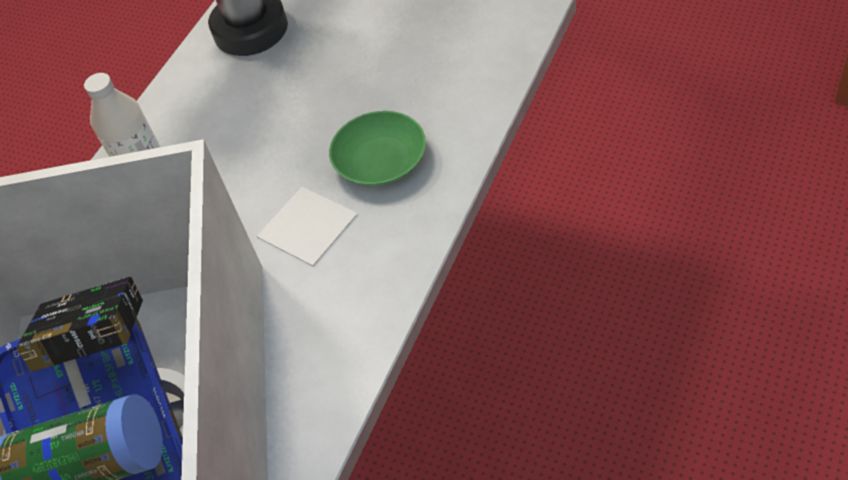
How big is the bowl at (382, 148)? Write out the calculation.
True size ≈ 11.8 cm
Edge pixels: (329, 148), (424, 148)
Size in pixels = 424 - 329 = 95 px
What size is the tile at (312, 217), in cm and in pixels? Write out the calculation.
True size ≈ 8.6 cm
Edge pixels: (284, 251), (328, 199)
Size in pixels = √((328 - 284)² + (251 - 199)²) = 68 px
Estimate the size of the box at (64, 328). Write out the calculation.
True size ≈ 11.0 cm
Edge pixels: (18, 343), (140, 305)
Size in pixels = √((140 - 18)² + (343 - 305)²) = 128 px
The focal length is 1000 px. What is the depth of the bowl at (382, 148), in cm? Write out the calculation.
Distance = focal length × true size / size in pixels = 1000 × 11.8 / 95 = 124.2 cm
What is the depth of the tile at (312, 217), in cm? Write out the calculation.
Distance = focal length × true size / size in pixels = 1000 × 8.6 / 68 = 126.5 cm
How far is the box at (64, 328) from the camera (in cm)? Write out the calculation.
Distance = focal length × true size / size in pixels = 1000 × 11.0 / 128 = 85.9 cm
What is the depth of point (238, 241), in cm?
106.6
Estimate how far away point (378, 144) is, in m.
1.253
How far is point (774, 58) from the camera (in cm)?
209.5
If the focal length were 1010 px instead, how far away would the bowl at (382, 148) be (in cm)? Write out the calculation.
Distance = focal length × true size / size in pixels = 1010 × 11.8 / 95 = 125.5 cm
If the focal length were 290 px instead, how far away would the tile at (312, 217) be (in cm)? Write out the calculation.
Distance = focal length × true size / size in pixels = 290 × 8.6 / 68 = 36.7 cm
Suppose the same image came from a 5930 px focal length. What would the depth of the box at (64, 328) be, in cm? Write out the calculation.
Distance = focal length × true size / size in pixels = 5930 × 11.0 / 128 = 509.6 cm
